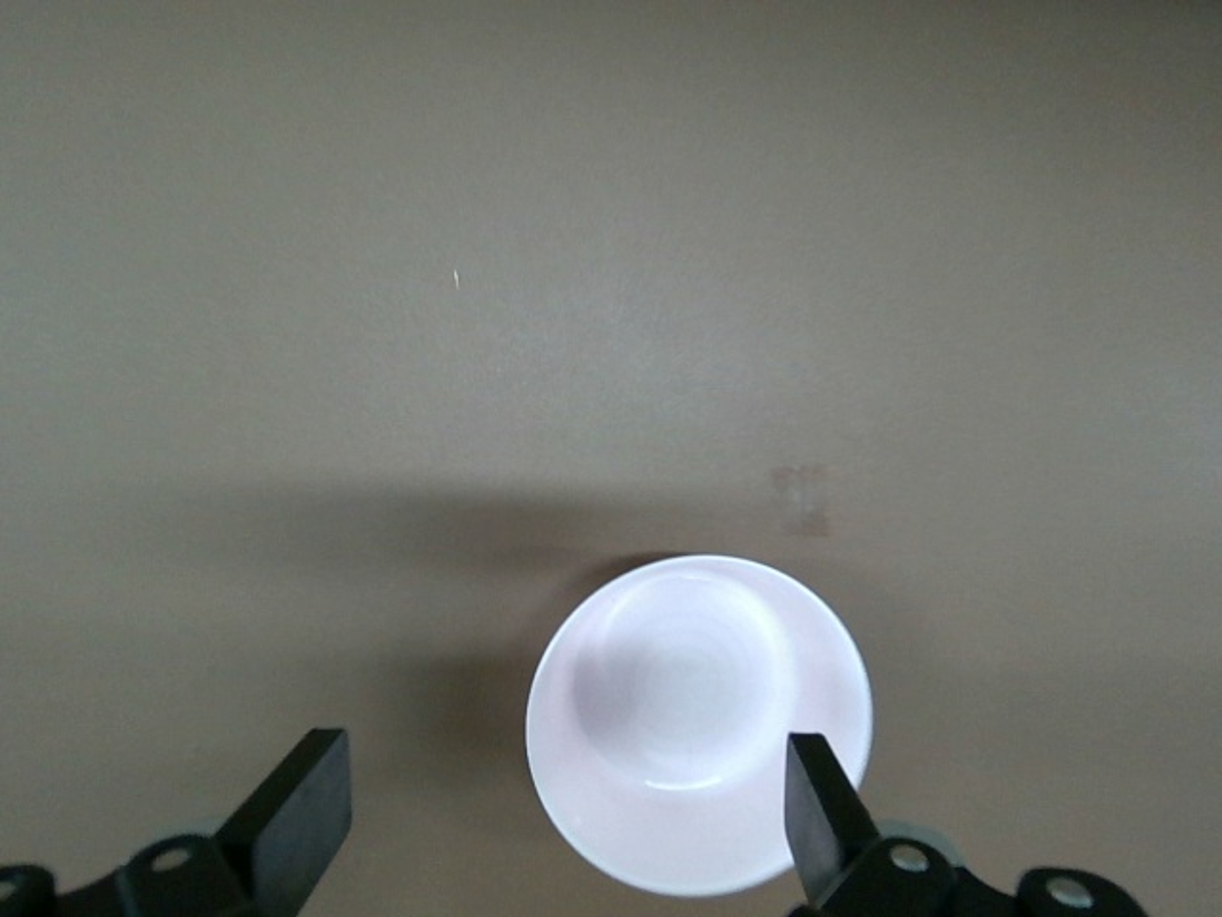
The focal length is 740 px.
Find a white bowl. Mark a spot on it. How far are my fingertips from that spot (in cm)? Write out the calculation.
Where the fingertips would meet: at (570, 746), depth ≈ 16.4 cm
White bowl: at (676, 679), depth ≈ 29.9 cm
Ahead = object depth - fingertip depth = 29.9 - 16.4 = 13.5 cm
Right of the fingertips ≈ 3.4 cm
Down from the fingertips ≈ 2.3 cm
Distance = √(ahead² + right² + down²) = √(13.5² + 3.4² + 2.3²) = 14.1 cm
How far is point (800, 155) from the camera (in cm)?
29.2
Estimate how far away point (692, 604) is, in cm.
29.6
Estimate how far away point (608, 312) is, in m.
0.290
